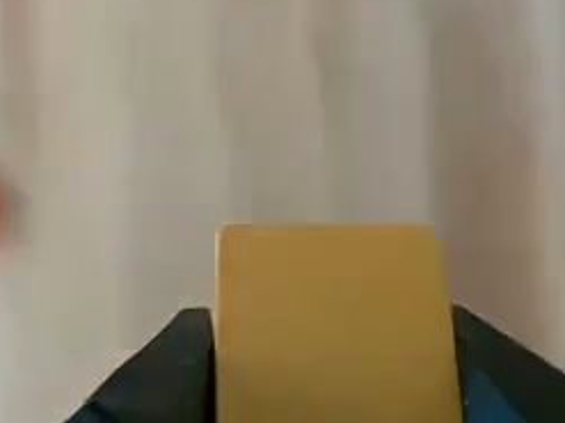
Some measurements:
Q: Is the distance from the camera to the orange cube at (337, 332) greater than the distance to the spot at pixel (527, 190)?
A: nope
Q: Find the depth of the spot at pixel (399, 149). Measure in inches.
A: Estimated at 12.1 in.
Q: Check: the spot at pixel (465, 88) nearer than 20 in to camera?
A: yep
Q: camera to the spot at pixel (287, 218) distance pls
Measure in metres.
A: 0.314 m.
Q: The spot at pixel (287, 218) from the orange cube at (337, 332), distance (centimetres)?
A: I'd say 22.3 cm.
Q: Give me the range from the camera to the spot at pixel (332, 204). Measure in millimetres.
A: The spot at pixel (332, 204) sits about 310 mm away.
